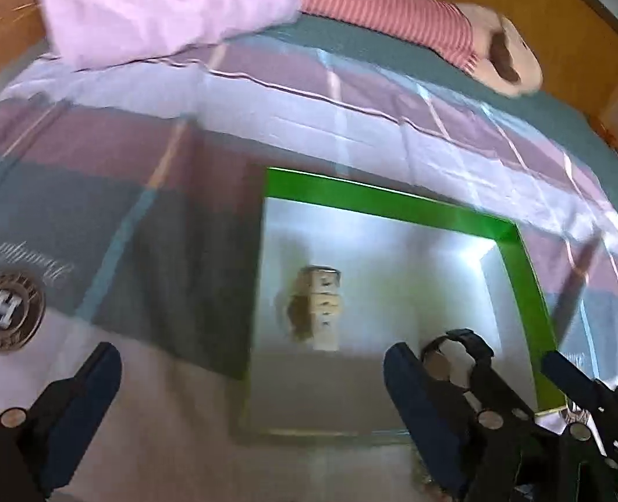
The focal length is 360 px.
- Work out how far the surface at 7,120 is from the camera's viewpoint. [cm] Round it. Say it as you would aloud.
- thirty-three centimetres
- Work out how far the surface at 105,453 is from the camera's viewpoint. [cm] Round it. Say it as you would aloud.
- nineteen centimetres
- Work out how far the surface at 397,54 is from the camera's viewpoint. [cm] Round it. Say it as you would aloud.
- seventy-seven centimetres
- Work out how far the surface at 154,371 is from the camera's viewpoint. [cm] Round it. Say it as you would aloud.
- twenty-three centimetres
